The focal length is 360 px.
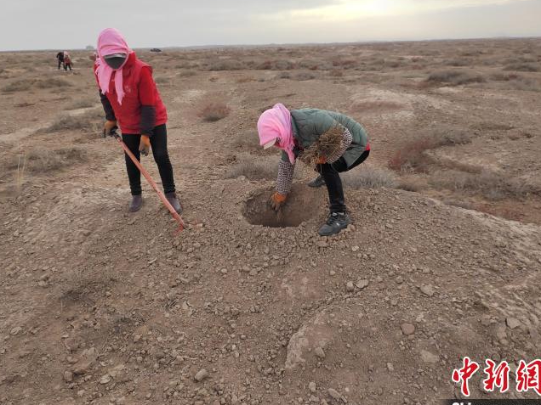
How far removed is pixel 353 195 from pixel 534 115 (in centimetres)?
754

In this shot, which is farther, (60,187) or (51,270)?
(60,187)

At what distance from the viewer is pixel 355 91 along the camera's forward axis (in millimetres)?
11120

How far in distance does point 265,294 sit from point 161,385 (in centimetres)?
93

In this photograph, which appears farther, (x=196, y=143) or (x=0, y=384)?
(x=196, y=143)

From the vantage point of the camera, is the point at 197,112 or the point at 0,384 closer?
the point at 0,384

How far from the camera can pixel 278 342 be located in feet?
8.03

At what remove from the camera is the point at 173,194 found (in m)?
3.69

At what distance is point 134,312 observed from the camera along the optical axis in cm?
281

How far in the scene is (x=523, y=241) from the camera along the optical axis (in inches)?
120

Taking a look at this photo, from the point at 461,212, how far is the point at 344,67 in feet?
67.7

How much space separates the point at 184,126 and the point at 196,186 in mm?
4375

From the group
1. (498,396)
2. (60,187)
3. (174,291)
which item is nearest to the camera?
(498,396)

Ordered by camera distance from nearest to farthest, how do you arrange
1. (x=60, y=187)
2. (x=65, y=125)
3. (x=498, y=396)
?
(x=498, y=396) < (x=60, y=187) < (x=65, y=125)

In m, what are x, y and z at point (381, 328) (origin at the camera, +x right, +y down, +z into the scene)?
(0.71, 0.81, 2.35)

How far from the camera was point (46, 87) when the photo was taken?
1519 cm

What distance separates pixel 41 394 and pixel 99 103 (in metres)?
11.1

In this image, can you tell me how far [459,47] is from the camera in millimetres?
49594

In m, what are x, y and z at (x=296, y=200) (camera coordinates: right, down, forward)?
(0.26, -0.02, 3.58)

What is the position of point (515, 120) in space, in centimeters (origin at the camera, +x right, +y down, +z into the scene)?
(531, -177, 790)

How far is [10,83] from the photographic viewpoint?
1578cm

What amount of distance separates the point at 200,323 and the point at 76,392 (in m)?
0.87

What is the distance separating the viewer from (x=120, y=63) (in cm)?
291
